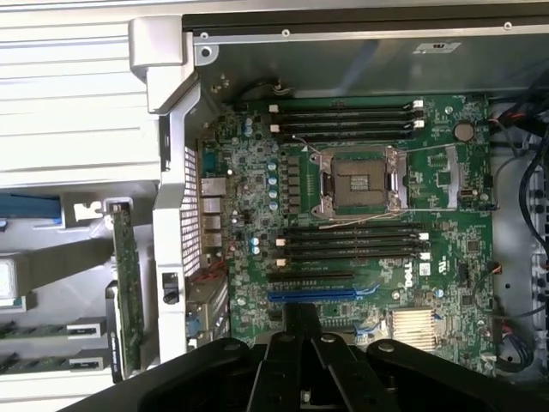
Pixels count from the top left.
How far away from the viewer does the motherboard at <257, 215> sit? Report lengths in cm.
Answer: 35.8
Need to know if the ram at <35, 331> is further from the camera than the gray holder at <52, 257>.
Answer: Yes.
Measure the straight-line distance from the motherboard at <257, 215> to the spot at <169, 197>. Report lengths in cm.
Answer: 15.3
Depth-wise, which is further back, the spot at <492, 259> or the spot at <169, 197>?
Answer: spot at <492, 259>
